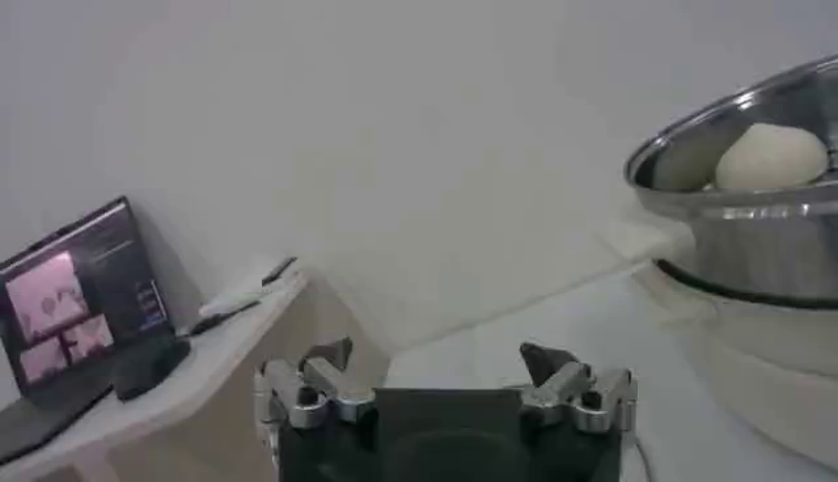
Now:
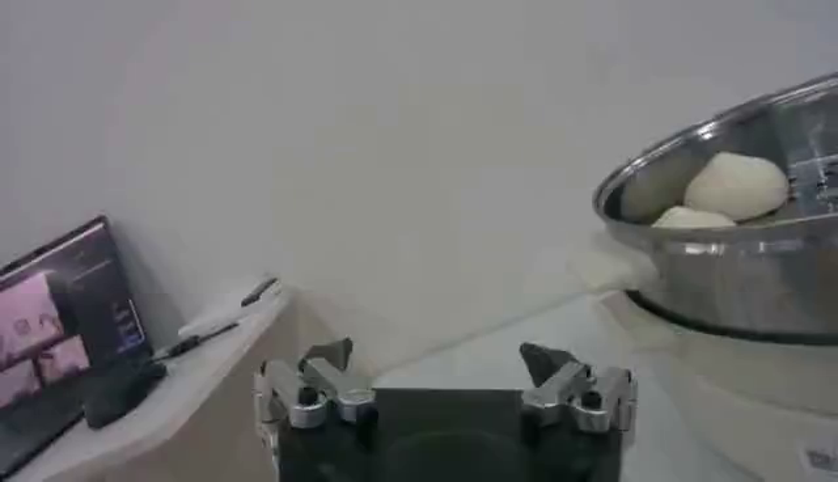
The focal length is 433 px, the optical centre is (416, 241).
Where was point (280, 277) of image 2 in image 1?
[299, 255]
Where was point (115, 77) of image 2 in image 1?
[134, 57]
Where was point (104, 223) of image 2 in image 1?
[125, 203]
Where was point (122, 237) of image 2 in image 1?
[143, 217]
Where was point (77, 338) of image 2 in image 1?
[101, 317]
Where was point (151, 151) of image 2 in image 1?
[170, 131]
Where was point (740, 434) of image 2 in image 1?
[775, 407]
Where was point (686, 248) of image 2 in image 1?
[725, 213]
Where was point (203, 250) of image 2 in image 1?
[222, 230]
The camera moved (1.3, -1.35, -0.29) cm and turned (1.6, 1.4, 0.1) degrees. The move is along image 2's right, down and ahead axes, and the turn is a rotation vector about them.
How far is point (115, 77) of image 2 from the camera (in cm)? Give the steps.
Same point in image 1: (134, 57)
Lens distortion: small
With the camera's turn undone = (134, 57) rotated by (-1.6, -1.4, -0.1) degrees = (122, 69)
Shift in y = 69 − 77 = -8 px, too small to triangulate
Depth ≈ 68.7 cm
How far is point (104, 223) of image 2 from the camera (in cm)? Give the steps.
Same point in image 1: (125, 203)
Lens distortion: small
With the camera's turn undone = (125, 203) rotated by (-1.6, -1.4, -0.1) degrees = (110, 215)
Shift in y = 215 − 223 = -8 px, too small to triangulate
Depth ≈ 75.2 cm
